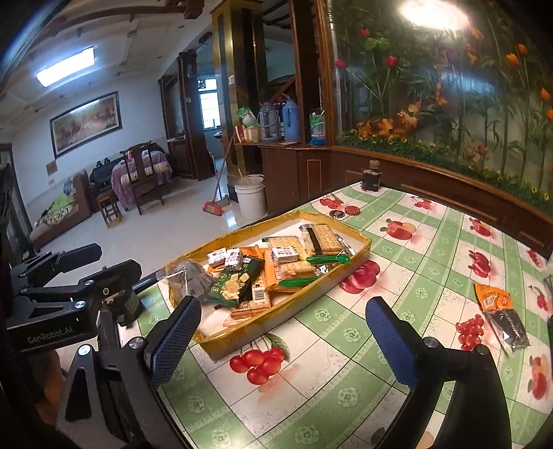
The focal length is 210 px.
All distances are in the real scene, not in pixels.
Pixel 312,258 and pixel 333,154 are 1342 millimetres apart.
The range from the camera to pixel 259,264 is 307 millimetres.
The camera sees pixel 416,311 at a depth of 243 millimetres.
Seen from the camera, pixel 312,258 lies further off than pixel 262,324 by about 49 millimetres.
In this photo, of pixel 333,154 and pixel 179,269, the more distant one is pixel 333,154.
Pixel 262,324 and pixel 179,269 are 140 millimetres apart.
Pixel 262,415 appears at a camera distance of 157 millimetres.
